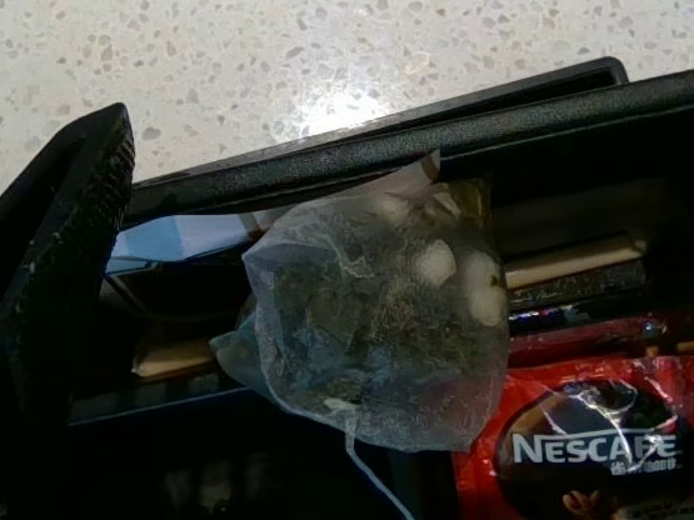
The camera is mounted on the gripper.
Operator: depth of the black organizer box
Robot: 0.15 m
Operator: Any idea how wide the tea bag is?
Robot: 0.05 m
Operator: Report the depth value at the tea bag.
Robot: 0.13 m
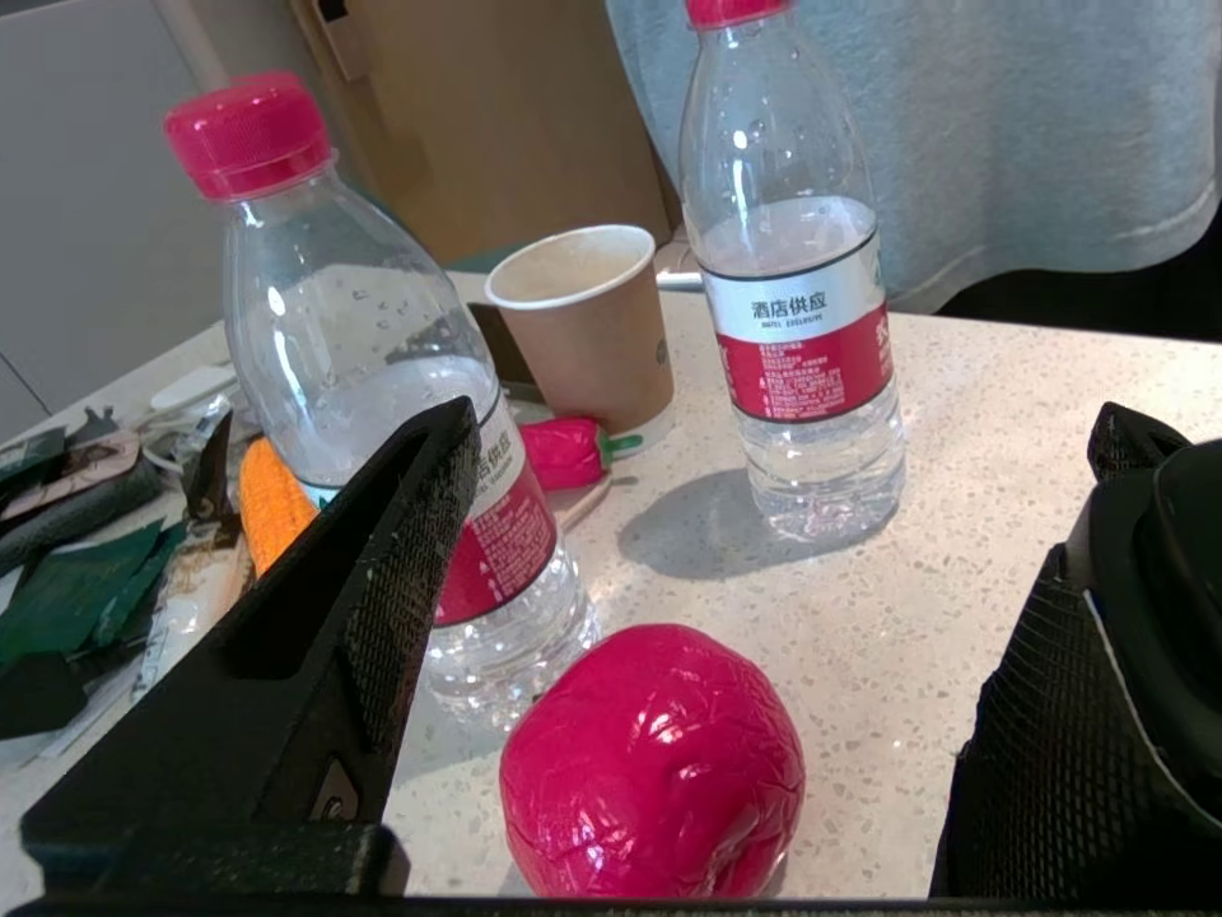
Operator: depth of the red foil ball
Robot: 0.19 m
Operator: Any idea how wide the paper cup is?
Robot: 0.07 m
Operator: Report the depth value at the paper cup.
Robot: 0.36 m
